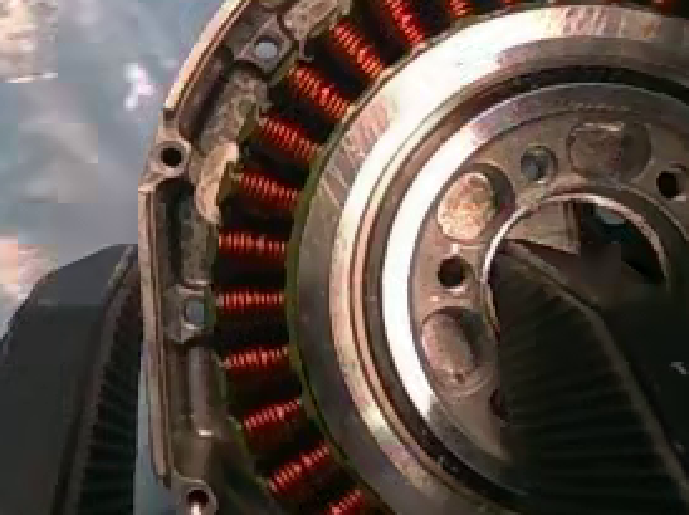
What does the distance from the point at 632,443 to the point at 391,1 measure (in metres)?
0.050

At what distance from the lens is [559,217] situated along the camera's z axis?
99mm

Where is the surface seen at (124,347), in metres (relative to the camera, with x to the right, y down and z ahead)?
(-0.018, 0.007, 0.079)

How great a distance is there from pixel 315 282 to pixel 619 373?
0.117 ft

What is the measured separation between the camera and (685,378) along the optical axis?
0.071 meters

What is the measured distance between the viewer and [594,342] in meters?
0.075

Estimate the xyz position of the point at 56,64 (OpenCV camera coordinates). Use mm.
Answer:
(-44, -30, 148)

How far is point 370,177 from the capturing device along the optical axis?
0.099 m

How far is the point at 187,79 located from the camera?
0.305 ft

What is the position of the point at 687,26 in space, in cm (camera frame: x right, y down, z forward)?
(3.3, -2.3, 9.9)

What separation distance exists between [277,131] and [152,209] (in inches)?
0.62

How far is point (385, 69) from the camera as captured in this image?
10.0 centimetres

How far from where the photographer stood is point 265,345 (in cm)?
9.8

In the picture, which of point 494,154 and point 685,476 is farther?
point 494,154

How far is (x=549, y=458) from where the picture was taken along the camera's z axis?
8.3 centimetres

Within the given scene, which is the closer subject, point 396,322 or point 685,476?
point 685,476

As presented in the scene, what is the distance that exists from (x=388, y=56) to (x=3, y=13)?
7.9cm

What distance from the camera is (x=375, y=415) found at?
0.098 meters
